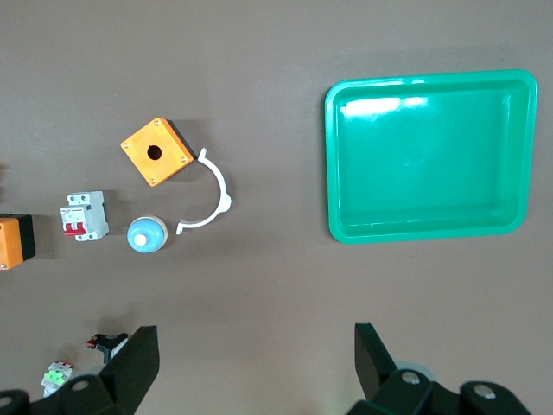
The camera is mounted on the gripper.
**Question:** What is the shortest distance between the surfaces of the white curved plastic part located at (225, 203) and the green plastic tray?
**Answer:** ~0.160m

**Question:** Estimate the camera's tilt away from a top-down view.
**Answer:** ~12°

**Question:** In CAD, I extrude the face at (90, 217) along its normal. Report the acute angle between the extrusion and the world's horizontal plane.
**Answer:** ~3°

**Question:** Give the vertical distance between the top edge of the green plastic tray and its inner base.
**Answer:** ~0.024m

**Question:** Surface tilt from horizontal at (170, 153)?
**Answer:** ~2°

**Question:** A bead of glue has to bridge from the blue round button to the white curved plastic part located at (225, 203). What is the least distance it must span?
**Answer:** ~0.016m

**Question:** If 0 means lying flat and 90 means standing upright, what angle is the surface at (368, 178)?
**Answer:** ~0°

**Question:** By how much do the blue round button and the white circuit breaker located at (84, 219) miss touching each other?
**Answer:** ~0.039m

